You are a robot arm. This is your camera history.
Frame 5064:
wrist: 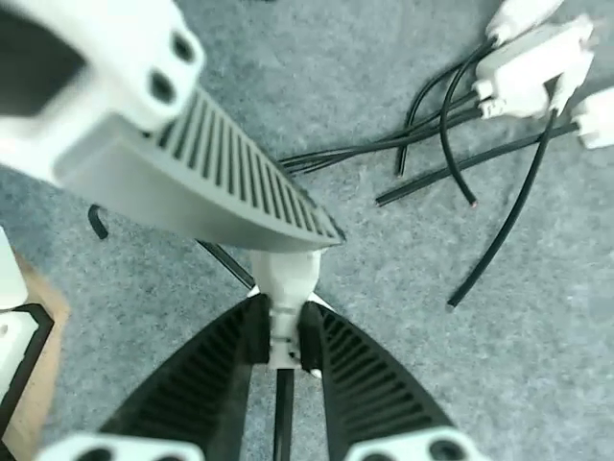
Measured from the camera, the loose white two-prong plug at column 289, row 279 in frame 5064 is 12.0 cm away.
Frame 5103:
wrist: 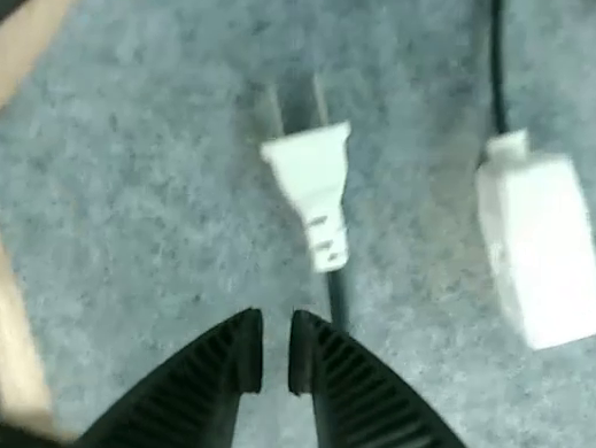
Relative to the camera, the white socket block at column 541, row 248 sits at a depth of 12.9 cm.
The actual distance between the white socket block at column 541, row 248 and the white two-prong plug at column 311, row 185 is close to 6.1 cm.
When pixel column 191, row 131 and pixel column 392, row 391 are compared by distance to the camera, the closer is pixel column 392, row 391.
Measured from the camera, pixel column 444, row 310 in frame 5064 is 23.3 cm away.
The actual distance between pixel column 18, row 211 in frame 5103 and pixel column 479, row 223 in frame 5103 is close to 13.2 cm.
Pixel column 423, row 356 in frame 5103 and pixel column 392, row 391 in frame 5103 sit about 7.5 cm from each other.
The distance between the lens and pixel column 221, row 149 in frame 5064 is 8.7 cm.
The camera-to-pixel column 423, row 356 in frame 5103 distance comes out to 16.7 cm.
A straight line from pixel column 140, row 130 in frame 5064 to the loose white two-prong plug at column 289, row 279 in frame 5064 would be 6.3 cm long.
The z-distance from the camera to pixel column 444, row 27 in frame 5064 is 27.2 cm.
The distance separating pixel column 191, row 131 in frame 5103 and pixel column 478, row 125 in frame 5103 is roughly 8.0 cm.
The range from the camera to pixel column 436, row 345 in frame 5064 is 22.8 cm.
